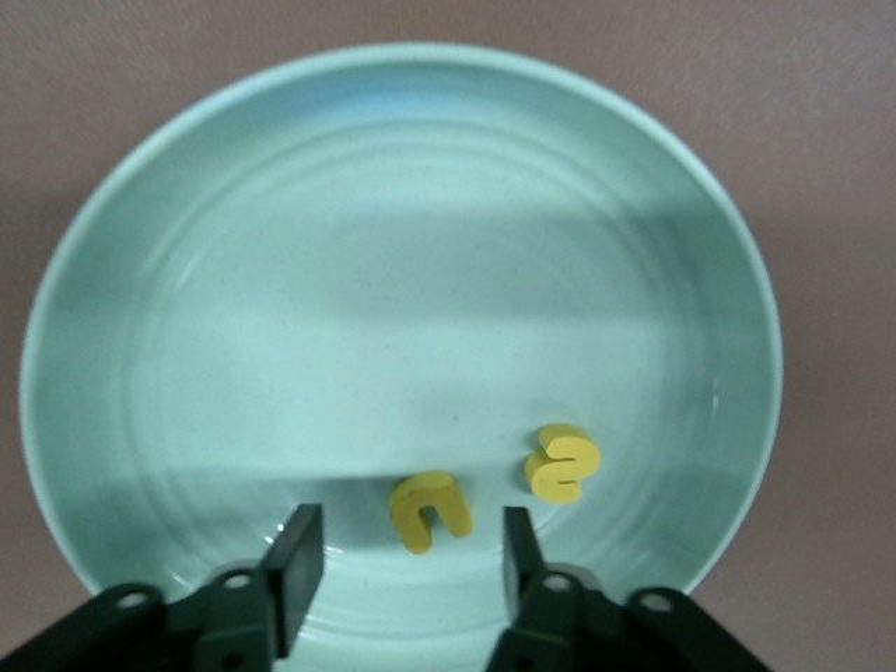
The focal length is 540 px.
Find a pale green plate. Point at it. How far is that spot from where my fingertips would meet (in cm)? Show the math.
Where the fingertips would meet: pixel (415, 535), depth: about 16.4 cm
Pale green plate: pixel (387, 259), depth: about 14.9 cm
Ahead = object depth - fingertip depth = 14.9 - 16.4 = -1.5 cm
Right of the fingertips: about -0.7 cm
Down from the fingertips: about -8.1 cm
Distance = sqrt(ahead^2 + right^2 + down^2) = sqrt((-1.5)^2 + (-0.7)^2 + (-8.1)^2) = 8.3 cm
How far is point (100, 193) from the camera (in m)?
0.112
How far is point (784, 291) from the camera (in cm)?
16.8
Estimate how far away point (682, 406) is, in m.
0.166
